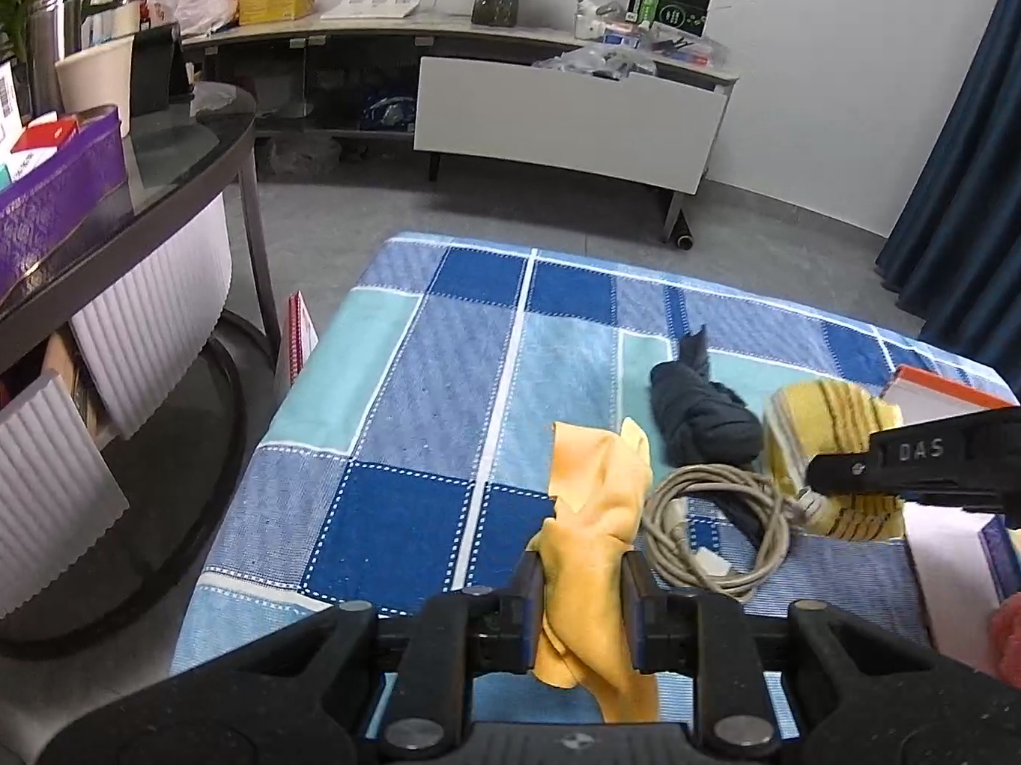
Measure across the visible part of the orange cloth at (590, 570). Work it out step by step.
Real size ≈ 7.9 cm
Opposite edges: (587, 428), (594, 701)
Size in pixels = √((594 − 587)² + (701 − 428)²) = 273 px
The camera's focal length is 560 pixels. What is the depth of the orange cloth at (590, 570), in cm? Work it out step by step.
Depth = focal length × real size / size in pixels = 560 × 7.9 / 273 = 16.2 cm
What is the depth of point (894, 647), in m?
0.076
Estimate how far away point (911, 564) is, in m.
0.265
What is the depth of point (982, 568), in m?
0.268
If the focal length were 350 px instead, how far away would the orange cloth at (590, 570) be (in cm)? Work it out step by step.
Depth = focal length × real size / size in pixels = 350 × 7.9 / 273 = 10.1 cm
